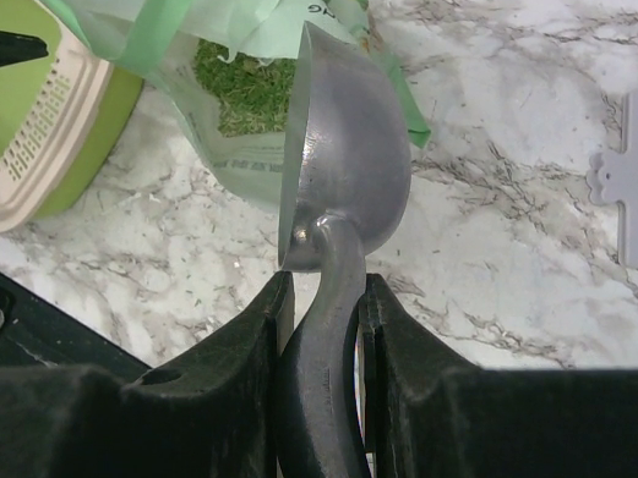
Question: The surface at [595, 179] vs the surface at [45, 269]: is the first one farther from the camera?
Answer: No

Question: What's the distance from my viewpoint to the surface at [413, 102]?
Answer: 451 mm

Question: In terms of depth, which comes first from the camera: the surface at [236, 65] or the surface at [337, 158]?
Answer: The surface at [337, 158]

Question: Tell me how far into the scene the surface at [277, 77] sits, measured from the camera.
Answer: 426 mm

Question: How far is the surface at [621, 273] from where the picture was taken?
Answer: 392 mm

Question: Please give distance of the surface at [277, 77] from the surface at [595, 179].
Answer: 291 mm

